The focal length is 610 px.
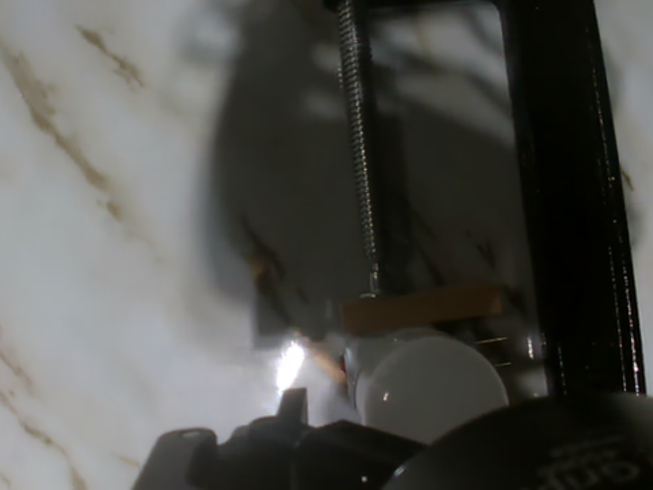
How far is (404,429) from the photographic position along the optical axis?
0.661ft

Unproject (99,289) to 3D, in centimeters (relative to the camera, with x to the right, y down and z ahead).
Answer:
(-11.4, 2.2, 31.1)

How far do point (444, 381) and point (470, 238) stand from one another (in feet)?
0.418

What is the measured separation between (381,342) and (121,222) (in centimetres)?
14.9

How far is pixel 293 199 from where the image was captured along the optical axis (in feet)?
1.028

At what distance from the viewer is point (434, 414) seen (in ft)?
0.658

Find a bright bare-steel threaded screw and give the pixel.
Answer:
(359,150)

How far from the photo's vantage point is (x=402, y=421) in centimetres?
20.1

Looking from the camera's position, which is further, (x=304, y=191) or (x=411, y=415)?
(x=304, y=191)

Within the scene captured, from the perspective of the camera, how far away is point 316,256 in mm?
312

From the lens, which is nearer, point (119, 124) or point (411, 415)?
point (411, 415)

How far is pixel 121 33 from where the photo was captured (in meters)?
0.316

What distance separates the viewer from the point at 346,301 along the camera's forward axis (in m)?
0.311

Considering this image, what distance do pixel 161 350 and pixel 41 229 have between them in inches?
3.37

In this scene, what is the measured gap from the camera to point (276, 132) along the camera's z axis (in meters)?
0.315

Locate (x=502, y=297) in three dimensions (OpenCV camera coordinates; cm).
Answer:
(9.0, 2.7, 31.2)

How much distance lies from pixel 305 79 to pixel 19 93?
0.145m
